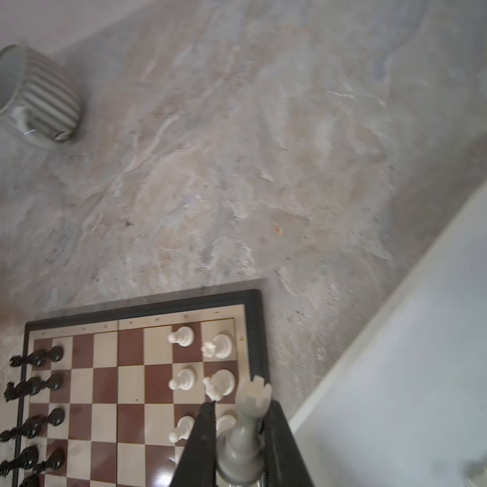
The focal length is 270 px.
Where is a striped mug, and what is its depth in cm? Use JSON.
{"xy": [29, 95], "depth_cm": 30.7}
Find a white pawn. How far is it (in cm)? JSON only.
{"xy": [175, 438], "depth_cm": 22.9}
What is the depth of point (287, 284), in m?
0.23
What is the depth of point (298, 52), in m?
0.27
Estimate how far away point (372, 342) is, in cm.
20.3
